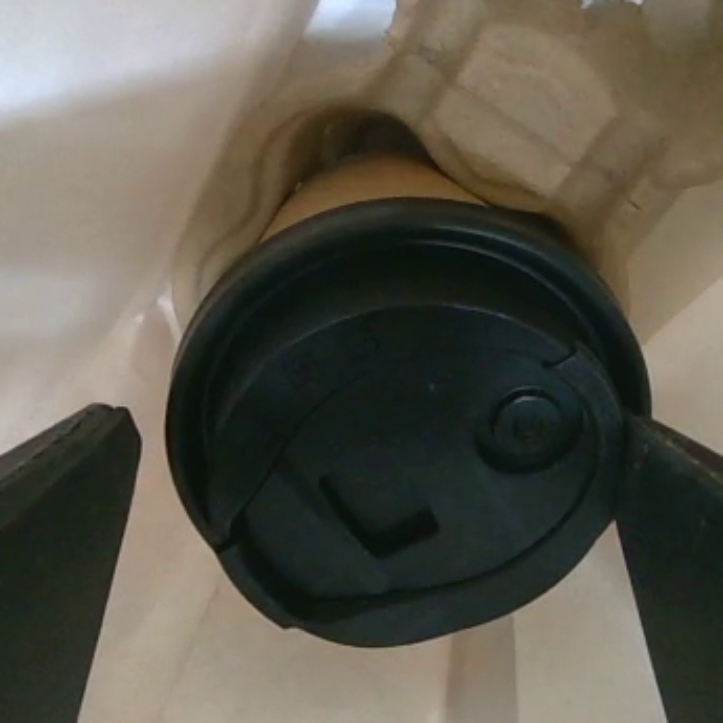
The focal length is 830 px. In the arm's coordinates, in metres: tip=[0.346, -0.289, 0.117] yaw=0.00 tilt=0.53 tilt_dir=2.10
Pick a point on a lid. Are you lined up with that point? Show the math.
Lid: at (409, 380)
Where the gripper would land: (371, 423)
Offset right in the picture ≈ 0.009 m
Offset up in the picture ≈ 0.015 m
Picture right, in the arm's axes = (cos(yaw), sin(yaw)) = (cos(0.00), sin(0.00)) = (1.000, 0.000)
Picture up, in the arm's axes = (-sin(yaw), cos(yaw)) = (0.000, 1.000)
Move = offset right * picture right + offset up * picture up = 0.009 * (1.000, 0.000) + 0.015 * (0.000, 1.000) = (0.009, 0.015) m
New position = tip + move = (0.346, -0.289) + (0.009, 0.015) = (0.355, -0.274) m
Distance to move = sqrt(0.009^2 + 0.015^2) = 0.017 m
Lined up (within 0.02 m)? 0.017 < 0.02, so yes
